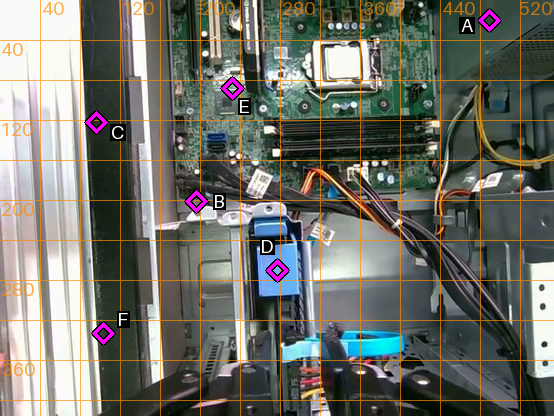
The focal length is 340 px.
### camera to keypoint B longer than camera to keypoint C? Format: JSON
{"estimate": true}

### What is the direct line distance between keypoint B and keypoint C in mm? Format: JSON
{"estimate_mm": 168}

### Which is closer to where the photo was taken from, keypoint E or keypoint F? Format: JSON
{"estimate": "keypoint F"}

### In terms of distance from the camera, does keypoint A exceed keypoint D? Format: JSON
{"estimate": true}

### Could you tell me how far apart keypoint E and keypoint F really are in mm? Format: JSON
{"estimate_mm": 235}

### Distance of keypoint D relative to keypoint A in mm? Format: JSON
{"estimate_mm": 252}

